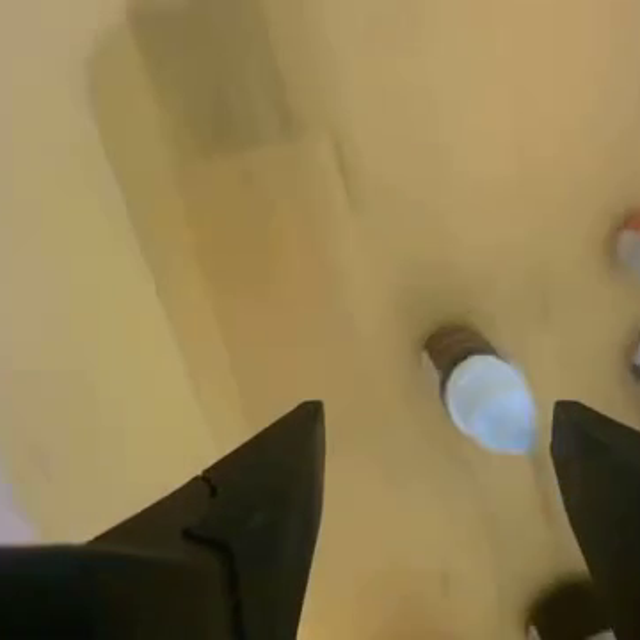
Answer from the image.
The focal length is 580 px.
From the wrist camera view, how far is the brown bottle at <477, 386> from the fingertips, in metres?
0.017
